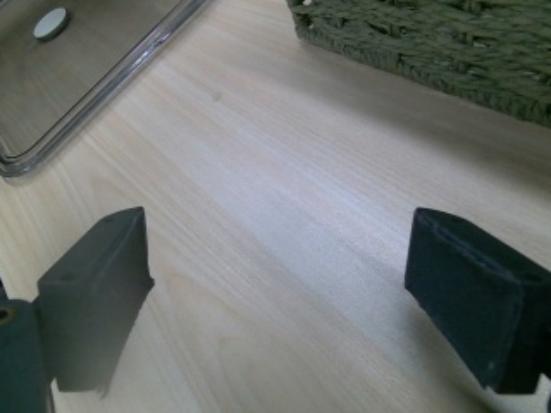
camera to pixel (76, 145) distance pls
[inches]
8.6 in

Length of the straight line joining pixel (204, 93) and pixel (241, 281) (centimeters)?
11.2 cm

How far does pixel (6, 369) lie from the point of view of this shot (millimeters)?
50 mm

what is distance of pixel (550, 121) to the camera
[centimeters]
13.1 cm

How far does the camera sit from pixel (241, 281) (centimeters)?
14.4 cm

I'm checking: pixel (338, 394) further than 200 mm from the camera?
no

